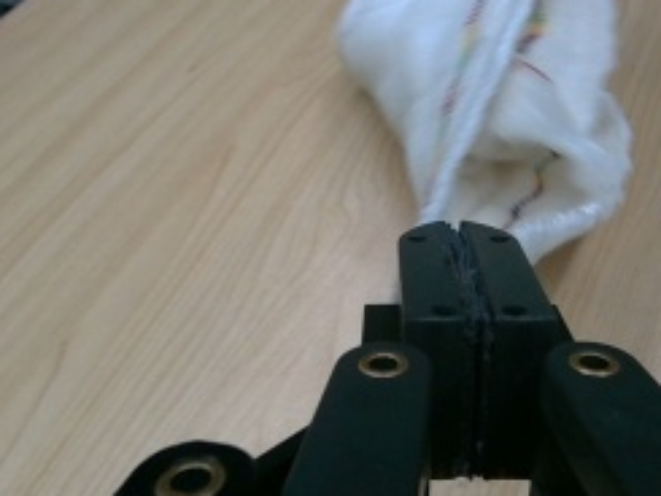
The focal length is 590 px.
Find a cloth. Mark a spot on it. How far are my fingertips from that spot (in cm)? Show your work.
Where the fingertips would meet: pixel (465, 299), depth: about 11.2 cm
Cloth: pixel (478, 41), depth: about 19.5 cm
Forward = object depth - fingertip depth = 19.5 - 11.2 = 8.3 cm
Right of the fingertips: about 1.2 cm
Down from the fingertips: about -8.5 cm
Straight-line distance = sqrt(forward^2 + right^2 + down^2) = sqrt(8.3^2 + 1.2^2 + (-8.5)^2) = 11.9 cm
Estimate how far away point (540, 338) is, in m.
0.087
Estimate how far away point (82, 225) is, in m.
0.265
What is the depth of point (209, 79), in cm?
31.0
